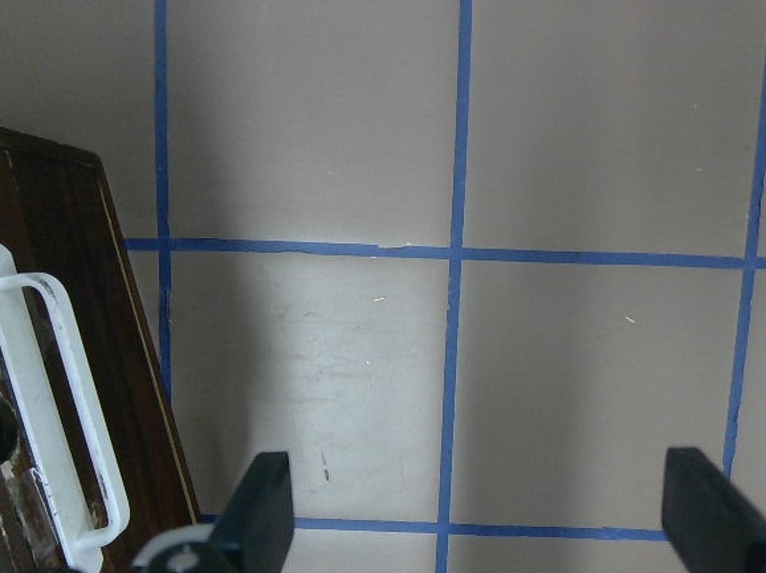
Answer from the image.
**Question:** Left of the end effector or right of it, where's the long white bar handle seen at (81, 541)? Answer in JSON.
**Answer:** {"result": "left"}

**Question:** How far must the jaws travel forward to reach the level of the long white bar handle in inches? Answer in JSON.
**Answer:** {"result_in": 6.7}

